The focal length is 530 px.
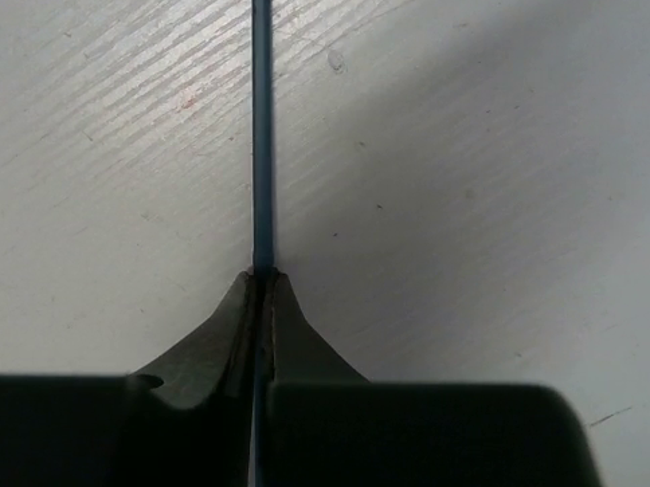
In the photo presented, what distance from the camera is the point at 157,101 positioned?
13.5cm

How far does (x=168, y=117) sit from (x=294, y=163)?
3.6 cm

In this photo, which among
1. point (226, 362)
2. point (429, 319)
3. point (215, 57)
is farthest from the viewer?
point (429, 319)

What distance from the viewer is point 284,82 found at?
134 mm

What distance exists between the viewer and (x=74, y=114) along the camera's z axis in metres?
0.136

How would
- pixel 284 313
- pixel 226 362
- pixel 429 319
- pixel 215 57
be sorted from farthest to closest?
pixel 429 319 → pixel 215 57 → pixel 284 313 → pixel 226 362

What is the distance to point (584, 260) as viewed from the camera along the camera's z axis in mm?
147

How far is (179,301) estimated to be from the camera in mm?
151

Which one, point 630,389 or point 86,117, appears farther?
point 630,389

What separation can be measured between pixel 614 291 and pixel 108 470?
0.493 feet

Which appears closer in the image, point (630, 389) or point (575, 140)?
point (575, 140)

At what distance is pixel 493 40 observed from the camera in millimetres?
131

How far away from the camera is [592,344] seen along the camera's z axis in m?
0.154

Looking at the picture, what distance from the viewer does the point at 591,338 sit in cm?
15.4

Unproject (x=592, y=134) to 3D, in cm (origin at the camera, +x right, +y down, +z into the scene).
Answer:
(6.8, -2.8, 13.8)

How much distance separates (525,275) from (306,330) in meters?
0.076

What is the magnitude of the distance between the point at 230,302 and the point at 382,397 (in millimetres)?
87

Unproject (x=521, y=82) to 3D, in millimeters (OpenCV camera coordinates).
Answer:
(49, -41, 134)

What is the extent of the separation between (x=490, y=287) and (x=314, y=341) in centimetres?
7.2

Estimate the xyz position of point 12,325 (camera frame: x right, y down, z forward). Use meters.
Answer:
(-0.095, 0.025, 0.153)

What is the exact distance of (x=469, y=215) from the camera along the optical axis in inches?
5.65

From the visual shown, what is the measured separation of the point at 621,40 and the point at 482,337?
84 millimetres

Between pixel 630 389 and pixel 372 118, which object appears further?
pixel 630 389
